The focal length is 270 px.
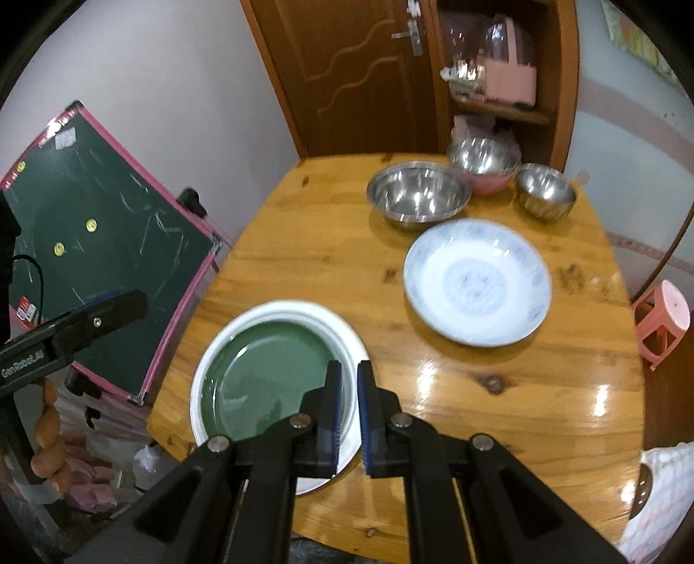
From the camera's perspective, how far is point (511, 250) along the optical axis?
29.3cm

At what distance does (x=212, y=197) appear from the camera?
0.97 m

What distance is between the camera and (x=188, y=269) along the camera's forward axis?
2.014 feet

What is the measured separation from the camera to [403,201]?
1.311 ft

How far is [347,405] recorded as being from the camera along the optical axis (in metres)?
0.24

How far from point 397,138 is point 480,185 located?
3.789ft

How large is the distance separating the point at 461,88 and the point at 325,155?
98.6 centimetres

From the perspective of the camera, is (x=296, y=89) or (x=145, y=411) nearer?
(x=145, y=411)

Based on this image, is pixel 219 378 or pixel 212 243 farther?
pixel 212 243

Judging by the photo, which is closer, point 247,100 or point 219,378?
point 219,378

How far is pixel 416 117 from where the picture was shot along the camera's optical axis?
3.673 ft

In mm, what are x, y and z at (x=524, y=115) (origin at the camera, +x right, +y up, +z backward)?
(515, 534, -507)

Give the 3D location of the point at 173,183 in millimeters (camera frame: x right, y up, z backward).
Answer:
(-653, 429, -765)

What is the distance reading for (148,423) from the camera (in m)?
0.28

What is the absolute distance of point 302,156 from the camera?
4.977ft

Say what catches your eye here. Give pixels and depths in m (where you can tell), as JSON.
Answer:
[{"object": "pink stool", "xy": [664, 321]}, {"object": "pink bowl", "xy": [488, 182], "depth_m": 0.337}]

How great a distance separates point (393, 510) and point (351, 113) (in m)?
1.57

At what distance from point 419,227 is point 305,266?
0.558 feet
